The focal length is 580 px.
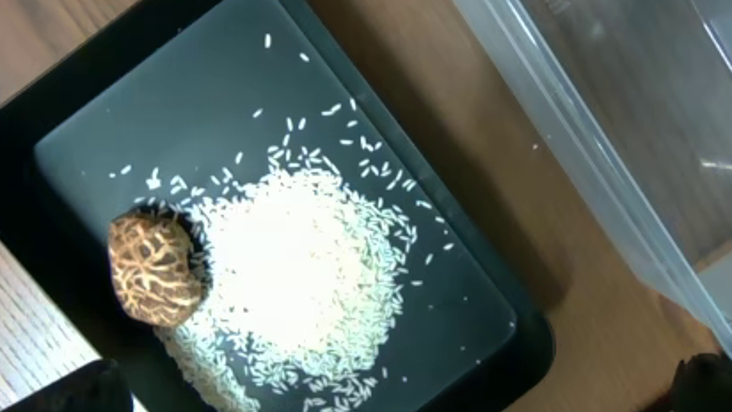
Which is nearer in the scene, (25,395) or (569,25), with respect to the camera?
(569,25)

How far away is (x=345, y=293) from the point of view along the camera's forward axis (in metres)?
0.331

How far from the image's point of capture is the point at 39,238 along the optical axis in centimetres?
32.0

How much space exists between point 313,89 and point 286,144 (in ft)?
0.110

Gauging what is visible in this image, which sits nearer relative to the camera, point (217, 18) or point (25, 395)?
point (217, 18)

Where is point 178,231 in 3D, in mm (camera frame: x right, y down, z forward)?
(-100, 14, 316)

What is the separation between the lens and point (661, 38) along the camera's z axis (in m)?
0.315

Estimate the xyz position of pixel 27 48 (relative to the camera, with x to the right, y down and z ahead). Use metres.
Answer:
(-0.182, -0.085, 0.318)

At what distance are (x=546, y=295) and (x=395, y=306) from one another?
0.089m

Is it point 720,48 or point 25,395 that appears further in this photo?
point 25,395

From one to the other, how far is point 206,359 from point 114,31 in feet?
0.601

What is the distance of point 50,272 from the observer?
1.025 feet

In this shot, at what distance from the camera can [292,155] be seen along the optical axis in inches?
12.66

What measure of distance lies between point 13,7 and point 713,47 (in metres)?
0.389

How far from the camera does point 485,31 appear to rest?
11.48 inches

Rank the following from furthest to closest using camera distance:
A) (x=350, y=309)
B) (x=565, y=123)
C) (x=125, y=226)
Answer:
1. (x=350, y=309)
2. (x=125, y=226)
3. (x=565, y=123)

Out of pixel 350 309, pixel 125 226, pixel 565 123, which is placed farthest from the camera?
pixel 350 309

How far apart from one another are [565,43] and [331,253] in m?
0.178

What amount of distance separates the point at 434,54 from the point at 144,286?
0.198m

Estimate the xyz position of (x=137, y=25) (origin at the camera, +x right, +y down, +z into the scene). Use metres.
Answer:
(-0.116, -0.092, 0.298)

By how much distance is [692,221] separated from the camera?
32.8 cm

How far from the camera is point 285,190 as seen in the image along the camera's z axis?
0.324 meters

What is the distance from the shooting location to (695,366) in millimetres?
89
